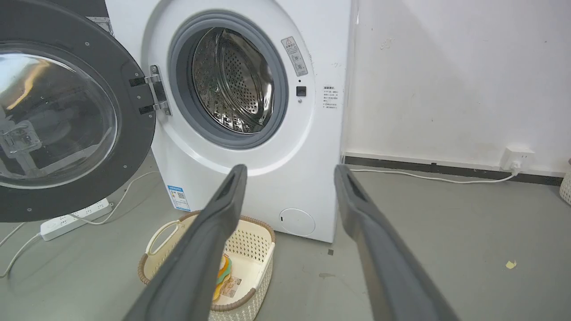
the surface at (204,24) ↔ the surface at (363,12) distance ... 62cm
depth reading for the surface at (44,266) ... 67cm
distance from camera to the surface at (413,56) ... 83cm
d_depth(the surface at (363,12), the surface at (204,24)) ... 31cm
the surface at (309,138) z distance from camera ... 52cm
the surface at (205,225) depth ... 8cm
